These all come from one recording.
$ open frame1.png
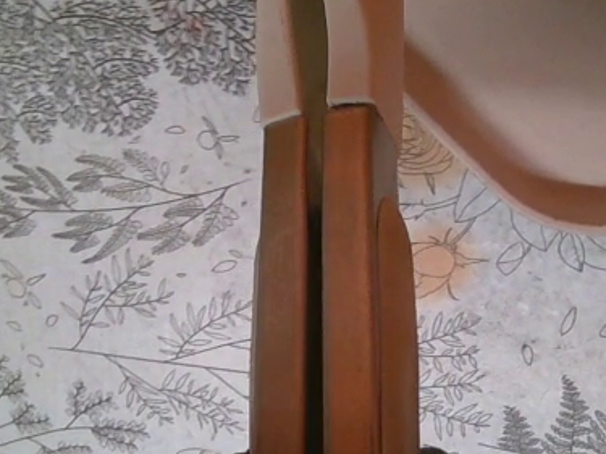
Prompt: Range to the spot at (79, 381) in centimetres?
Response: Around 23.3 cm.

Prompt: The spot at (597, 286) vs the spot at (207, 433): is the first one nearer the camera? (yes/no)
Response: yes

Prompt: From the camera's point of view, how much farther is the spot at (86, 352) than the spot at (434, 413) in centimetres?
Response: Something like 3.6 cm.

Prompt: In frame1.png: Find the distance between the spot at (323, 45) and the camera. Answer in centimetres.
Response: That's 9.4 cm.

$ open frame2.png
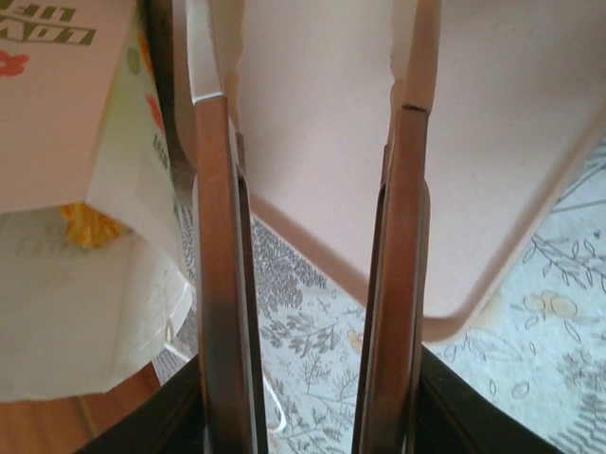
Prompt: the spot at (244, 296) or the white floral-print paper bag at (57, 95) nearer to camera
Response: It's the spot at (244, 296).

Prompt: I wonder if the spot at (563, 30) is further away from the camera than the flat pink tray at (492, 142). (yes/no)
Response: no

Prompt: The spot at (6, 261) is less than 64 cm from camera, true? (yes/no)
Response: yes

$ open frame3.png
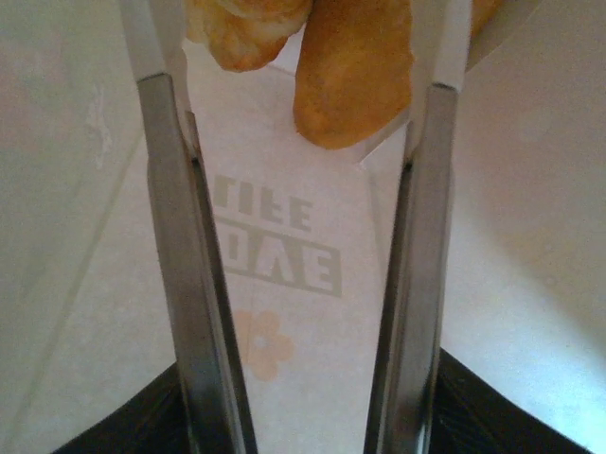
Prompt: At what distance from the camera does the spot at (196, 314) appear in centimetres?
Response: 7.3 cm, roughly.

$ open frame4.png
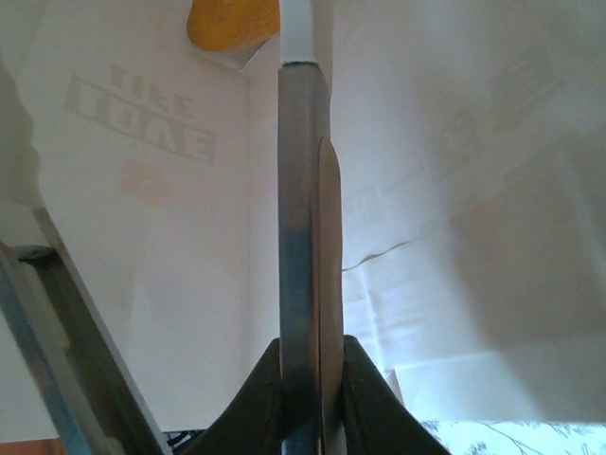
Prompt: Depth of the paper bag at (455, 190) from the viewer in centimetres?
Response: It's roughly 19.5 cm from the lens.

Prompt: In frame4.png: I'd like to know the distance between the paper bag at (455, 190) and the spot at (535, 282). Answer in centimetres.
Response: Looks like 5.9 cm.

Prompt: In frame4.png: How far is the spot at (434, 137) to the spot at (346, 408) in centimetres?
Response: Around 16.6 cm.

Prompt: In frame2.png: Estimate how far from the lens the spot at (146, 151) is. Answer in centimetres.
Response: I'd estimate 19.7 cm.

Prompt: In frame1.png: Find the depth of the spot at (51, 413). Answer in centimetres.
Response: The depth is 24.2 cm.

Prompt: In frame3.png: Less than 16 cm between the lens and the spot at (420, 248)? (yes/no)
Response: yes

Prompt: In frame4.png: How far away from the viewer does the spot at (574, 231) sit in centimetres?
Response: Approximately 16.3 cm.

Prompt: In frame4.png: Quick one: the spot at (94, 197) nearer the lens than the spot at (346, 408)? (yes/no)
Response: no

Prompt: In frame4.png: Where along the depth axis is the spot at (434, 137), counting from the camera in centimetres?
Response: Approximately 19.7 cm.

